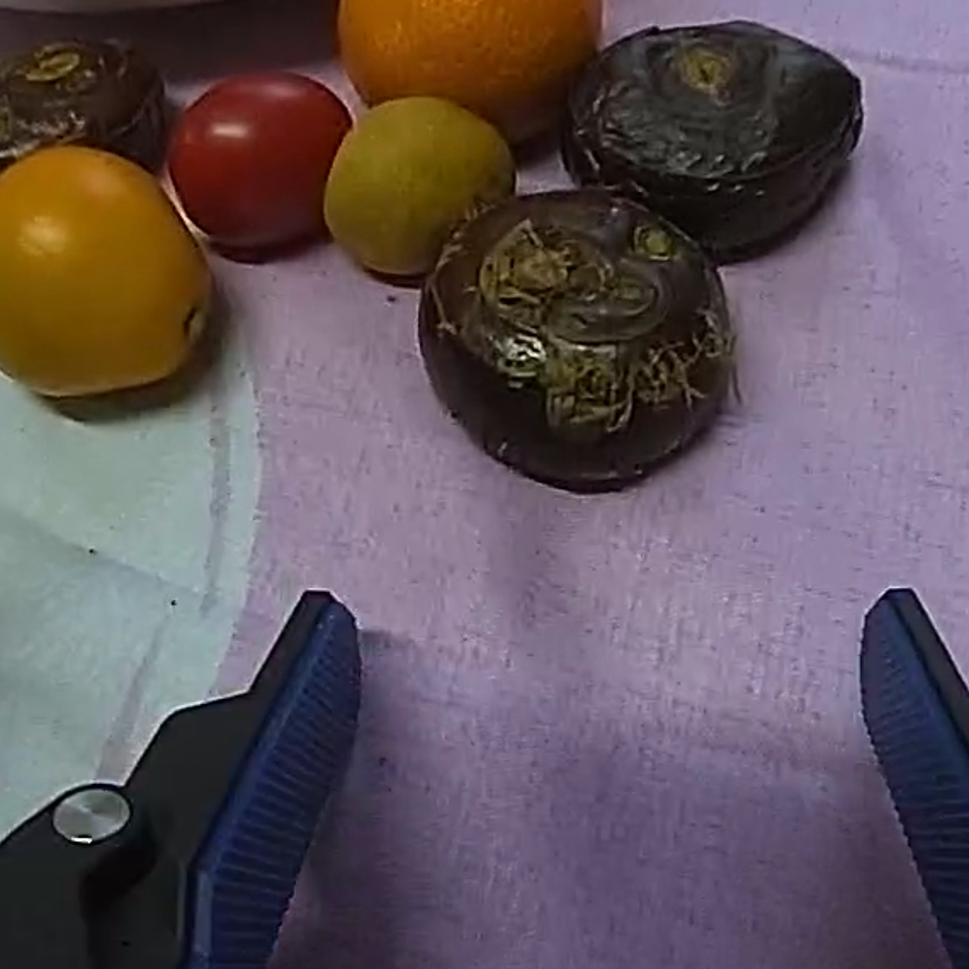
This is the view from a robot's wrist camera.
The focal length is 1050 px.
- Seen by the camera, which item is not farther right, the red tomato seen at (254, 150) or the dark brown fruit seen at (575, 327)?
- the red tomato
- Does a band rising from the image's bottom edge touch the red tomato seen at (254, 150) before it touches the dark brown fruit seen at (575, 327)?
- no
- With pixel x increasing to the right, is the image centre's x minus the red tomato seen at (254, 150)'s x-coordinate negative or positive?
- positive
